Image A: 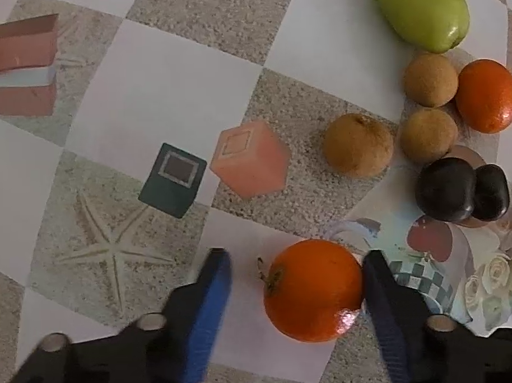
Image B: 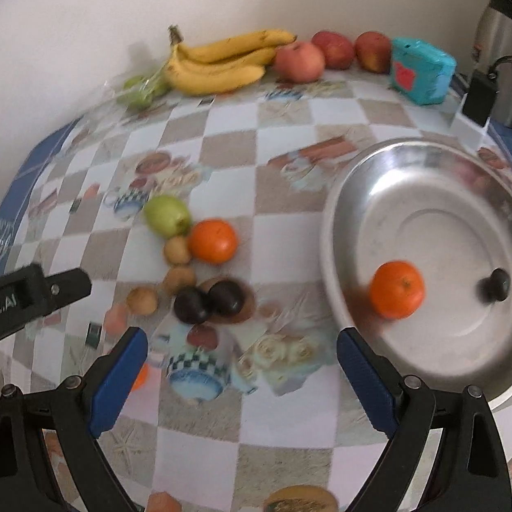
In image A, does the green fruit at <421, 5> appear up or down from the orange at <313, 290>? up
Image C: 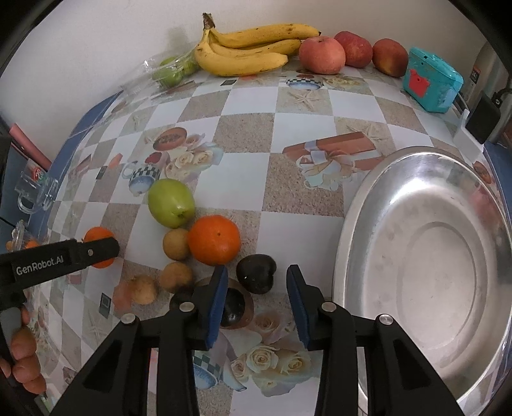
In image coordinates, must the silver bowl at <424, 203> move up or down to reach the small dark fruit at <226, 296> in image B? down
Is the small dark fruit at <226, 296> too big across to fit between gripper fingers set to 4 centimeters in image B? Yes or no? no
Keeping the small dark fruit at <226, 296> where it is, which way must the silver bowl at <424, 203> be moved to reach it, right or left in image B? left
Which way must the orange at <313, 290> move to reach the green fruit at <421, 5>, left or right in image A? right
